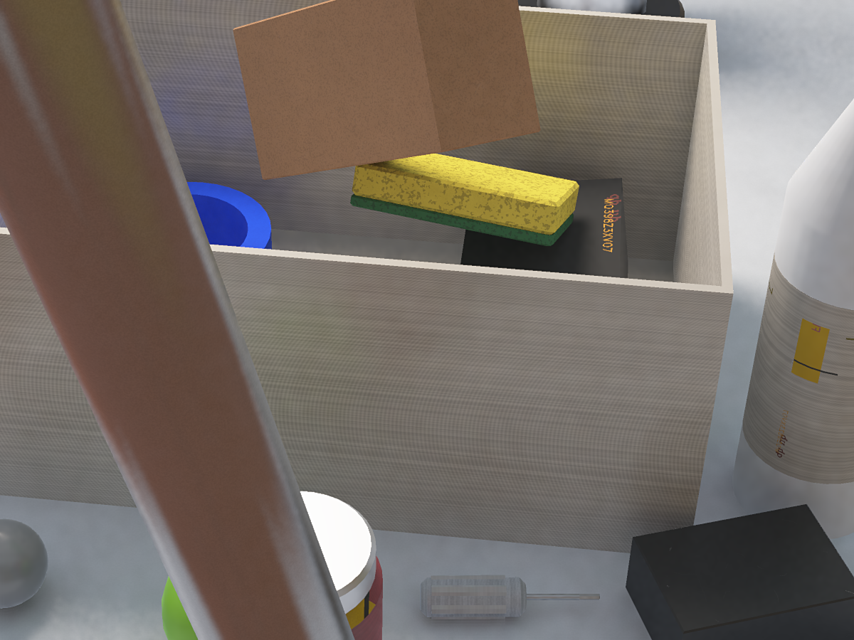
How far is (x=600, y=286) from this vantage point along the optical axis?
758 millimetres

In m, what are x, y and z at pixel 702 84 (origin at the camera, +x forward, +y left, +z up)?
(0.952, -0.156, 0.133)

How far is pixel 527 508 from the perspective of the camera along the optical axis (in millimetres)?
847

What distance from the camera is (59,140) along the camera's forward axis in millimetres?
393

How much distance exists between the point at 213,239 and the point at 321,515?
0.393 m

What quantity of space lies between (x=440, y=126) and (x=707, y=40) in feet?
0.724

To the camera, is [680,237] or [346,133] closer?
[346,133]

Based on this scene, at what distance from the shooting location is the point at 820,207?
30.05 inches

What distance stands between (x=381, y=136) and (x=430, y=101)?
0.044 meters

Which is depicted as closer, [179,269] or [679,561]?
[179,269]

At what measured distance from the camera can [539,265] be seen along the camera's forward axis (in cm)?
93.4

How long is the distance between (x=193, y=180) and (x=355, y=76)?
10.04 inches

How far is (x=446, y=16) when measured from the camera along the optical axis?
796 millimetres

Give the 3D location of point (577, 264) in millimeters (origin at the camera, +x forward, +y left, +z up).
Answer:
(930, -83, 31)

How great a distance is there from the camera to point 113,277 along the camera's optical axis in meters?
0.421

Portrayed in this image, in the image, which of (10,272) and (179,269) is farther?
(10,272)

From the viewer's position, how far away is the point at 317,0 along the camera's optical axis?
970mm
